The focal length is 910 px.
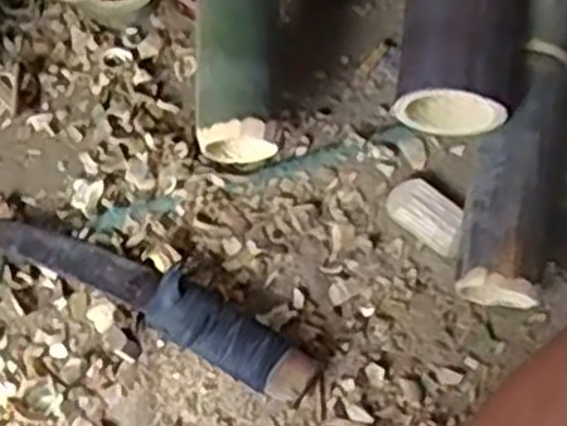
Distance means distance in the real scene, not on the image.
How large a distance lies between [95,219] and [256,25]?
0.622 ft

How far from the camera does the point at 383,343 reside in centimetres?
66.9

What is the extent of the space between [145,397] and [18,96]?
270 mm

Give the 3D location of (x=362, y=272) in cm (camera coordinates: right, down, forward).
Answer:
(5.8, 4.5, 69.0)

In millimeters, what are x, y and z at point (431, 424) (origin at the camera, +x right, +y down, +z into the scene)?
(103, 149, 647)

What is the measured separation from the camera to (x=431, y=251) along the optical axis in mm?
697

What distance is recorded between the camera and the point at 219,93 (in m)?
0.648

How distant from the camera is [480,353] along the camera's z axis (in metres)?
0.675

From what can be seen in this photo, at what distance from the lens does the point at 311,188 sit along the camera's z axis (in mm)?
714

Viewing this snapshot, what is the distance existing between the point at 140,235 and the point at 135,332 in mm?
76

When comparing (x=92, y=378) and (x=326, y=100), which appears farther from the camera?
(x=326, y=100)

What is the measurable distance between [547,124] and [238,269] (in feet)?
0.809

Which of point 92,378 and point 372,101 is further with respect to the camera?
point 372,101

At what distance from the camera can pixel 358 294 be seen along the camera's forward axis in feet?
2.236

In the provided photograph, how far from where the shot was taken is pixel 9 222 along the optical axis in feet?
2.219

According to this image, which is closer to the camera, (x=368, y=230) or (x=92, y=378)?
(x=92, y=378)

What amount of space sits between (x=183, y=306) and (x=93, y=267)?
7.7cm

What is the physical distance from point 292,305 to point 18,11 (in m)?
0.345

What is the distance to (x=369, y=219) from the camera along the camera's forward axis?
2.318 ft

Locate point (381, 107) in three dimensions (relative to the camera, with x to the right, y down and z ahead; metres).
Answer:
(0.078, -0.085, 0.748)

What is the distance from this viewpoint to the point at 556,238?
69.3 centimetres
